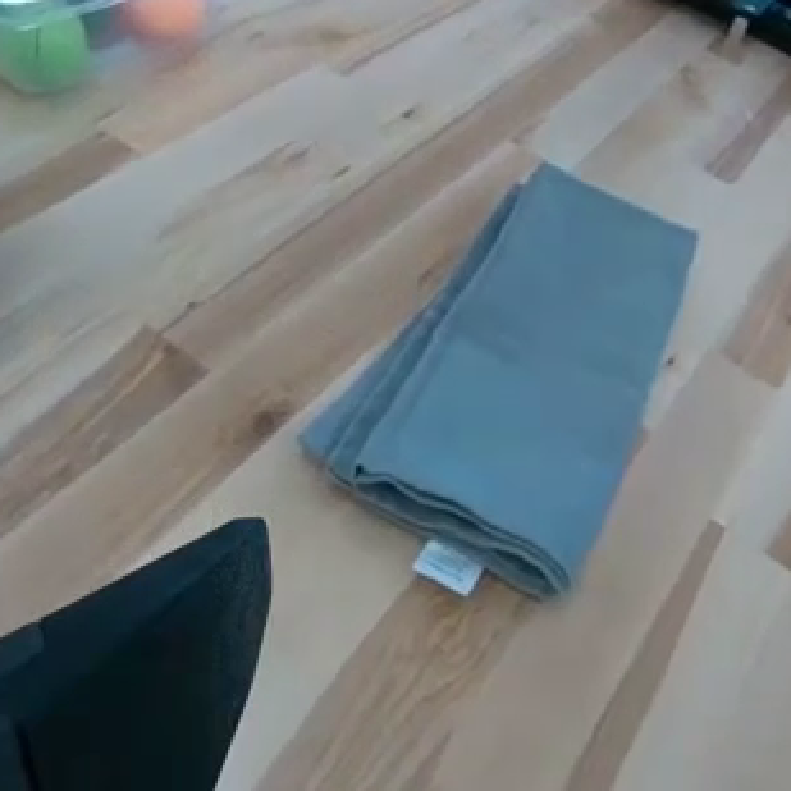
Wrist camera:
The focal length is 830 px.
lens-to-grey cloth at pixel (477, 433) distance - 36.2 cm
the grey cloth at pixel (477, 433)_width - 12.1 cm
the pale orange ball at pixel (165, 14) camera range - 49.0 cm
